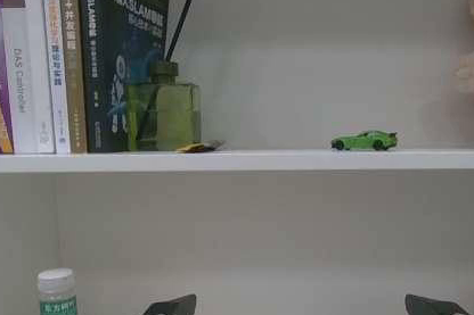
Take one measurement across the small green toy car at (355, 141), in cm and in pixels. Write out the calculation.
True size ≈ 8.0 cm
Edges: (332, 141), (397, 141)
Apparent size = 397 - 332 = 65 px
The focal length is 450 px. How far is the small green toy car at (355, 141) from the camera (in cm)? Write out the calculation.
Depth = focal length · true size / apparent size = 450 · 8.0 / 65 = 55.4 cm
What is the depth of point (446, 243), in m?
0.74
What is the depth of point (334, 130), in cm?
71.6
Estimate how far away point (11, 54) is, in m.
0.52
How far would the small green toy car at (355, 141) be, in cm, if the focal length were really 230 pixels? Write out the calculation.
Depth = focal length · true size / apparent size = 230 · 8.0 / 65 = 28.3 cm
